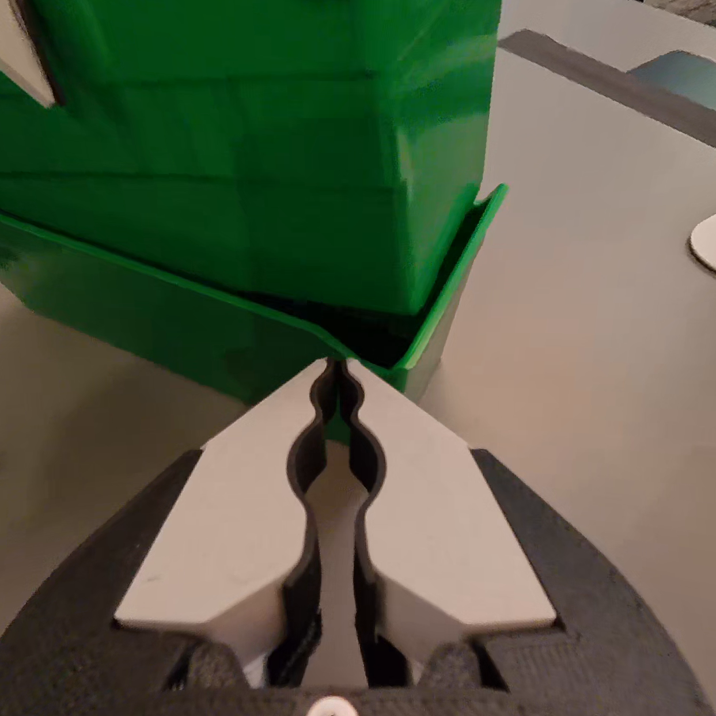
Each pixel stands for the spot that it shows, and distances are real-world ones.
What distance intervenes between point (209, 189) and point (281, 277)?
3.3cm

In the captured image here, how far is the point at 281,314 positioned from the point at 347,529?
115 millimetres

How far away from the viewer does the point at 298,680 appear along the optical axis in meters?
0.18

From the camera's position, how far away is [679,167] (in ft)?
1.26

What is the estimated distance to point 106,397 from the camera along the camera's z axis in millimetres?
267

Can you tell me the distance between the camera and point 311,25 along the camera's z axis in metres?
0.09

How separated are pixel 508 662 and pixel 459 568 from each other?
1.4 cm

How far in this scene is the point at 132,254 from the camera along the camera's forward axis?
0.19 metres

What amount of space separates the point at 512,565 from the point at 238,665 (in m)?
0.04

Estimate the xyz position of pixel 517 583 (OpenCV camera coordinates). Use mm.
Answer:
(23, 34, 67)

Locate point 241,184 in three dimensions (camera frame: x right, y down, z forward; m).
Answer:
(-0.033, -0.047, 0.133)

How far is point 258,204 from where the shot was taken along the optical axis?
136mm

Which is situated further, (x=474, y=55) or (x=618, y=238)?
(x=618, y=238)

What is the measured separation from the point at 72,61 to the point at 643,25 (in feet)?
2.00

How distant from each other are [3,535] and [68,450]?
51 millimetres

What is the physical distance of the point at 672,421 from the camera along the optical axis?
249 mm

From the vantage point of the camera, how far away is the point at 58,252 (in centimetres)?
20.1

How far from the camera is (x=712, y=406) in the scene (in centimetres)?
25.5

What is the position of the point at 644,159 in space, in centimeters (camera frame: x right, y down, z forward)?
(22.2, -15.1, 39.4)
